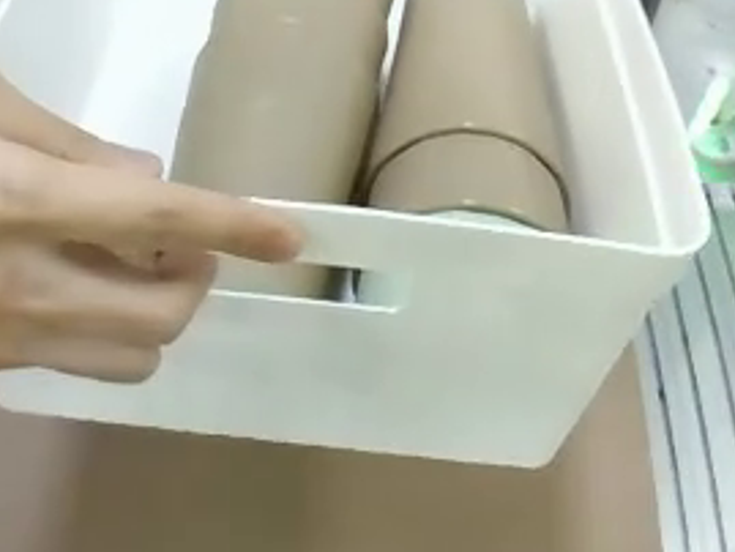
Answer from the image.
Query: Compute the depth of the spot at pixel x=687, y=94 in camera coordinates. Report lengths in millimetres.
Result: 916 mm
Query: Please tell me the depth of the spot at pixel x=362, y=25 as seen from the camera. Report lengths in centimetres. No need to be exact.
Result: 43 cm
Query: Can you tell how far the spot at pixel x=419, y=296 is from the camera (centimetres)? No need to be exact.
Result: 31 cm
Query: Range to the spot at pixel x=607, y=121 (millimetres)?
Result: 383 mm
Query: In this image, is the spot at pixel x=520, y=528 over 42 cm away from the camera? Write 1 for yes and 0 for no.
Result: 1
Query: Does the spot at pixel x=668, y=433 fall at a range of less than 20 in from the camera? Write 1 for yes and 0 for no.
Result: 0
